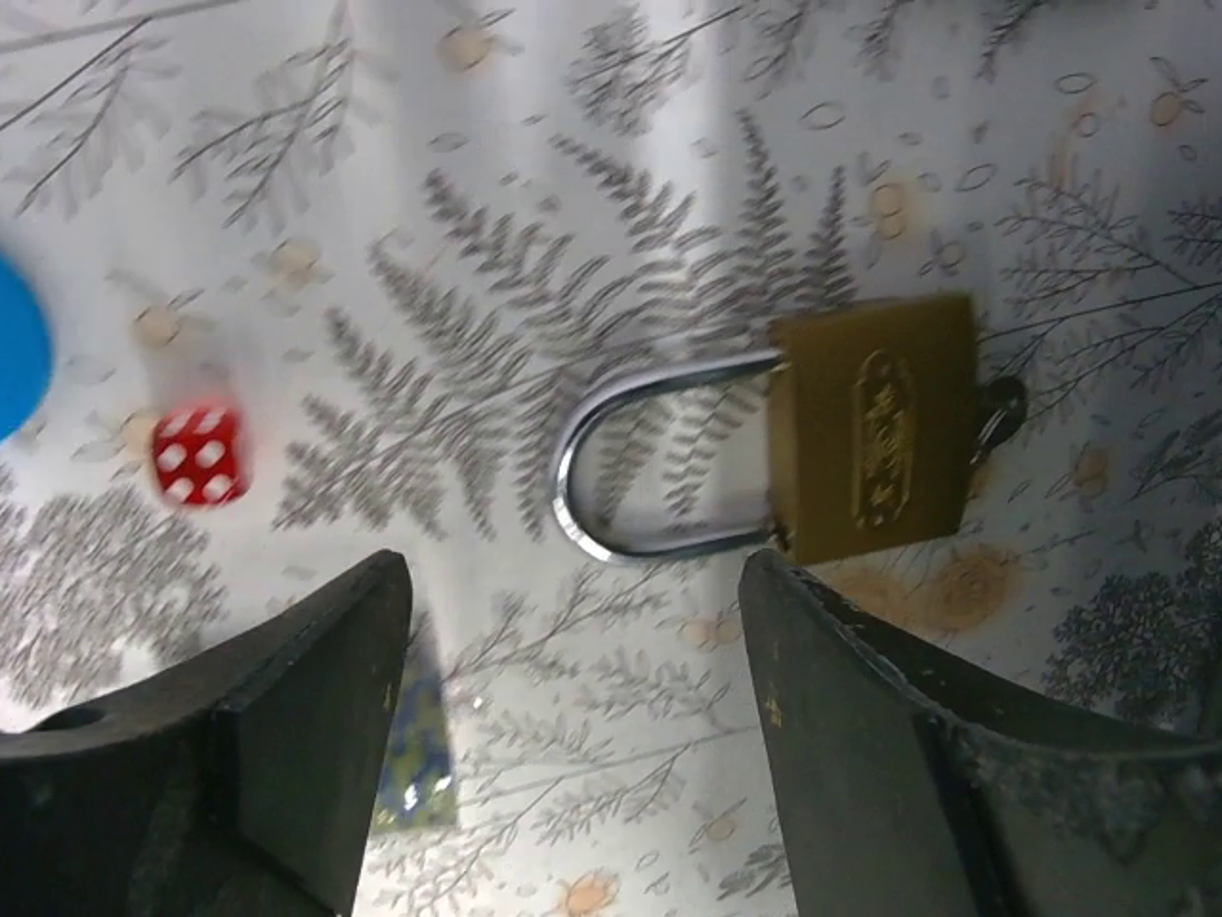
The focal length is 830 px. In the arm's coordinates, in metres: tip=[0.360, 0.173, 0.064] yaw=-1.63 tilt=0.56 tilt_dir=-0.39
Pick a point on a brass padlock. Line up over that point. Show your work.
Brass padlock: at (888, 421)
Going straight down, the gripper lands at: (527, 458)
Offset right in the image ≈ 0.088 m
Offset up in the image ≈ 0.008 m
Image right, in the arm's axes = (cos(yaw), sin(yaw)) = (cos(-1.63), sin(-1.63)) = (-0.059, -0.998)
Image up, in the arm's axes = (-sin(yaw), cos(yaw)) = (0.998, -0.059)
Move = offset right × image right + offset up × image up = 0.088 × (-0.059, -0.998) + 0.008 × (0.998, -0.059) = (0.003, -0.088) m
New position = tip + move = (0.360, 0.173) + (0.003, -0.088) = (0.363, 0.085) m
Length of the move = √(0.003² + (-0.088)²) = 0.088 m
Lined up to begin with (within 0.02 m)? 0.088 ≥ 0.02, so no
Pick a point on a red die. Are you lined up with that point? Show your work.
Red die: at (197, 444)
Going straight down, the gripper lands at: (527, 458)
Offset right in the image ≈ -0.072 m
Offset up in the image ≈ 0.015 m
Image right, in the arm's axes = (cos(yaw), sin(yaw)) = (cos(-1.63), sin(-1.63)) = (-0.059, -0.998)
Image up, in the arm's axes = (-sin(yaw), cos(yaw)) = (0.998, -0.059)
Move = offset right × image right + offset up × image up = -0.072 × (-0.059, -0.998) + 0.015 × (0.998, -0.059) = (0.019, 0.071) m
New position = tip + move = (0.360, 0.173) + (0.019, 0.071) = (0.379, 0.244) m
Length of the move = √(0.019² + 0.071²) = 0.073 m
Lined up (within 0.02 m)? 0.073 ≥ 0.02, so no
